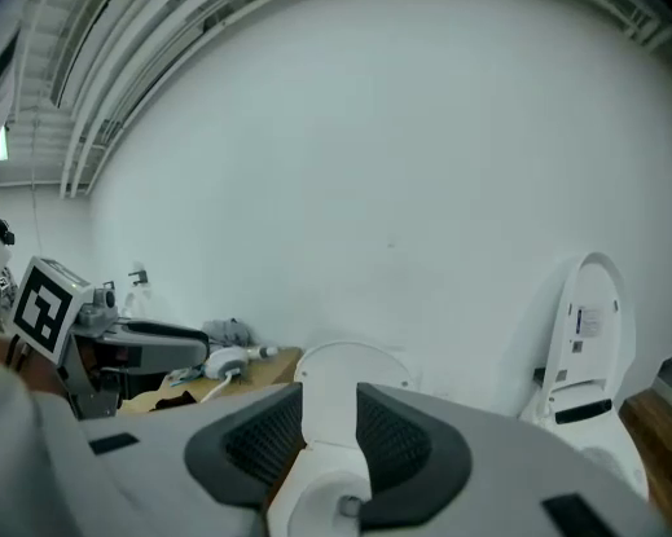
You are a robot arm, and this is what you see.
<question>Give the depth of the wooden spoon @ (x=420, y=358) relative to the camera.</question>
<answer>I can't see the wooden spoon here.</answer>
<question>what is distance of the lid @ (x=351, y=366) to the camera</question>
<answer>Looks like 47 cm.</answer>
